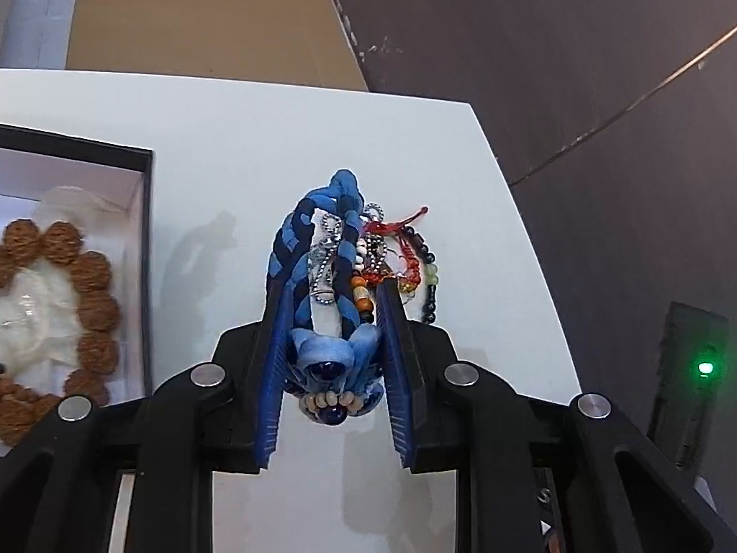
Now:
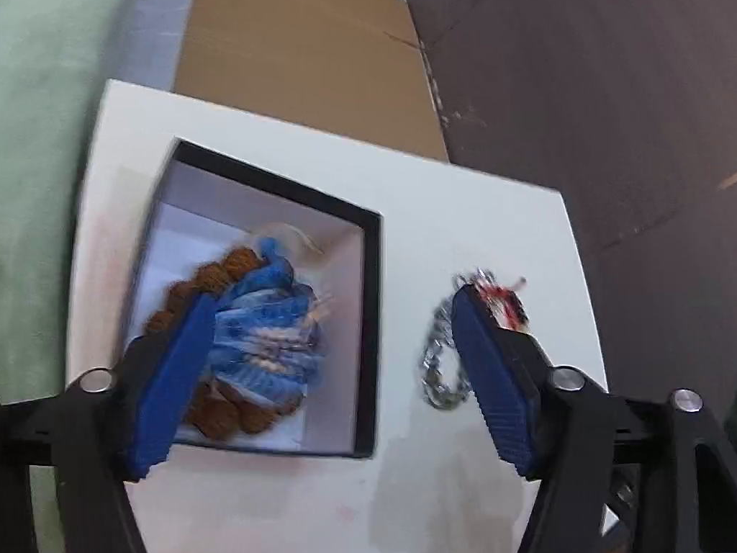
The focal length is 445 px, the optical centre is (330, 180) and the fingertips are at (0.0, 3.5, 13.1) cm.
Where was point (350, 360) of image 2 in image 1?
[136, 337]
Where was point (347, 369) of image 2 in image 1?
[134, 350]
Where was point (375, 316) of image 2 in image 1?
[146, 279]
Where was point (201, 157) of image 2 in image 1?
out of view
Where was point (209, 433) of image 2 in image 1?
[5, 438]
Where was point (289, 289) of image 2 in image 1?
[73, 260]
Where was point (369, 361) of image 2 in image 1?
[145, 335]
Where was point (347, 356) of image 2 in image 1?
[133, 334]
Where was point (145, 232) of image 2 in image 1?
out of view
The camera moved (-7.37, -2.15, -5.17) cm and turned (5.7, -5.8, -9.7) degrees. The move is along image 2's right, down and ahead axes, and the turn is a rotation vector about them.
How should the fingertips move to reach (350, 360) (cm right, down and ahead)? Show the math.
Match in image 1: (136, 337)
Lens distortion: too large to triangulate
Estimated depth ~ 19.2 cm
Right of the camera ~ 0.9 cm
Down from the camera ~ 8.2 cm
From the fingertips = (right, down, depth) - fingertips = (0.9, 8.2, 19.2) - (0.0, 3.5, 13.1) = (0.9, 4.7, 6.1) cm
Would the fingertips close on that exact spot? no
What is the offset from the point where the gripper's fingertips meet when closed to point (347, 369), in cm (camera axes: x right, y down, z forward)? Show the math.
Match in image 1: (134, 350)
Lens distortion: too large to triangulate
Estimated depth ~ 19.1 cm
Right of the camera ~ 0.8 cm
Down from the camera ~ 8.6 cm
From the fingertips = (right, down, depth) - fingertips = (0.8, 8.6, 19.1) - (0.0, 3.5, 13.1) = (0.8, 5.1, 6.0) cm
Would the fingertips close on that exact spot? no
